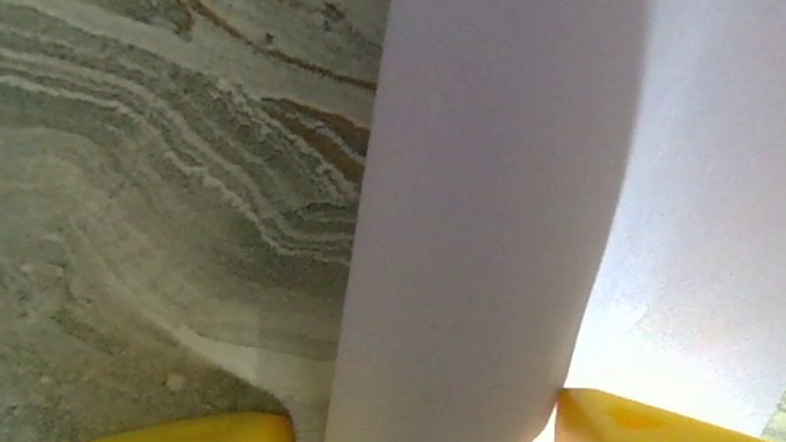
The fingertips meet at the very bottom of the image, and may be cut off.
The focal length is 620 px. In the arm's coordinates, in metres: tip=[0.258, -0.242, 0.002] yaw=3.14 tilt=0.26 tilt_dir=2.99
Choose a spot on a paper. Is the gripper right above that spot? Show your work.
Paper: pixel (518, 127)
Where the gripper would land: (407, 424)
Gap right in the image ≈ 0.013 m
Gap up in the image ≈ 0.047 m
Image right, in the arm's axes = (cos(yaw), sin(yaw)) = (cos(3.14), sin(3.14)) = (-1.000, 0.002)
Image up, in the arm's axes = (-sin(yaw), cos(yaw)) = (-0.002, -1.000)
Move = gap right × image right + gap up × image up = 0.013 × (-1.000, 0.002) + 0.047 × (-0.002, -1.000) = (-0.013, -0.047) m
Target = tip + move = (0.258, -0.242) + (-0.013, -0.047) = (0.245, -0.289) m
Length of the move = √((-0.013)² + (-0.047)²) = 0.049 m
Lined up (within 0.02 m)? 0.049 ≥ 0.02, so no
